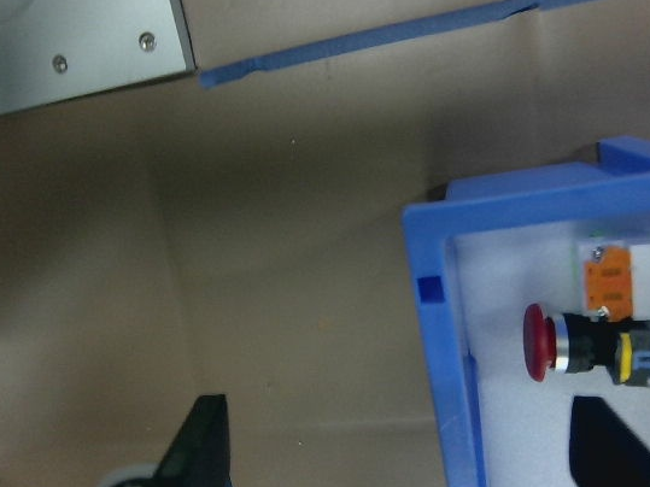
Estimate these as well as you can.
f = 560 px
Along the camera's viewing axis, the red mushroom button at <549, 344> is 26 centimetres out.
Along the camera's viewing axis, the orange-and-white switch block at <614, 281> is 25 centimetres out.
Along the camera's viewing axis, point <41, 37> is 34 centimetres out.
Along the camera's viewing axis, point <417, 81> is 31 centimetres out.
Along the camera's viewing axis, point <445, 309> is 19 centimetres out.
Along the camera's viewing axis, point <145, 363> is 39 centimetres out.
